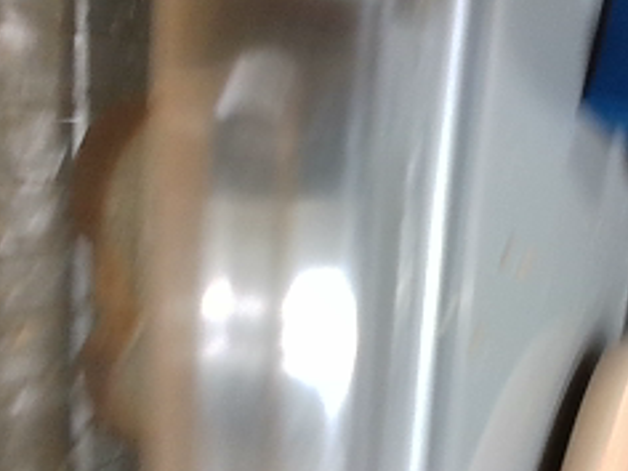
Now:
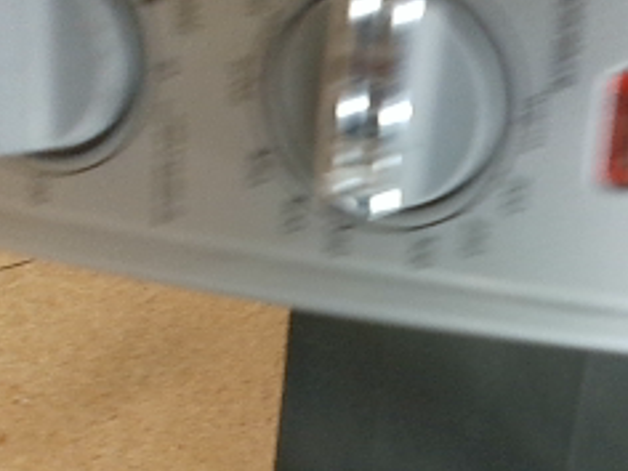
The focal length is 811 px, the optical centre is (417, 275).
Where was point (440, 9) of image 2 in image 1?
out of view
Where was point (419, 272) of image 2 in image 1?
out of view
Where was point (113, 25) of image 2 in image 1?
out of view
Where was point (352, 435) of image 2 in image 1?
out of view
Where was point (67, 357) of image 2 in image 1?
out of view
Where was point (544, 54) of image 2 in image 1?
out of view
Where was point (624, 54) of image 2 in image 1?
out of view
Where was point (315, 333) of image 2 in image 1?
out of view
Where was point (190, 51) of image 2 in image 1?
out of view
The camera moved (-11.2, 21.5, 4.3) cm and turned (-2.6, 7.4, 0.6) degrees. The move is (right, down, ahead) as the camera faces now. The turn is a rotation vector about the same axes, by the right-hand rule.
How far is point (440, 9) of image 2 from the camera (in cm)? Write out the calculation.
Same point in image 1: out of view, so can't triangulate
Depth by eye ≈ 12.4 cm
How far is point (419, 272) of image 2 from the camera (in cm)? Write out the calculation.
Same point in image 1: out of view, so can't triangulate
Depth by eye ≈ 13.8 cm
